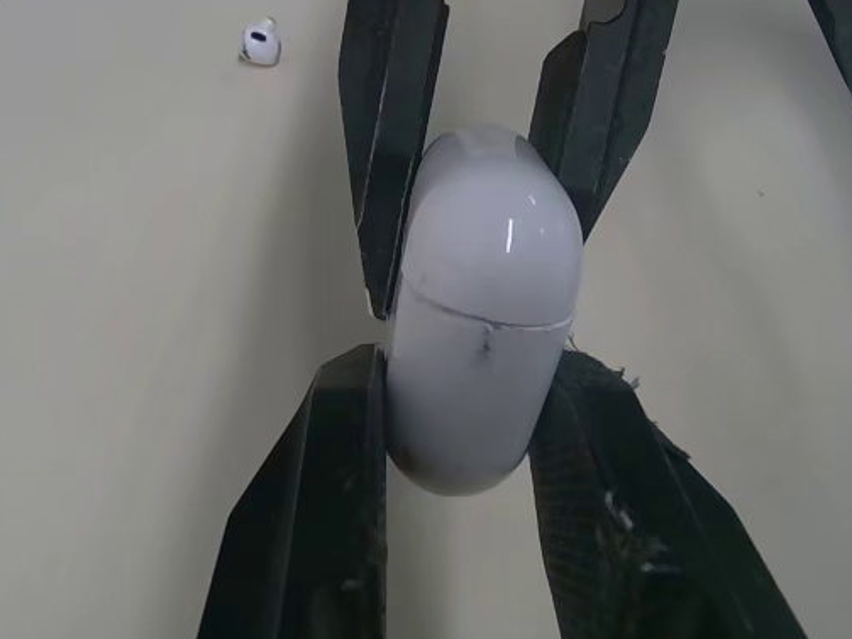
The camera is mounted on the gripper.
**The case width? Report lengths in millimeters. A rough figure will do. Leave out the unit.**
19

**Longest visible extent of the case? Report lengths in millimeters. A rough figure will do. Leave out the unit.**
45

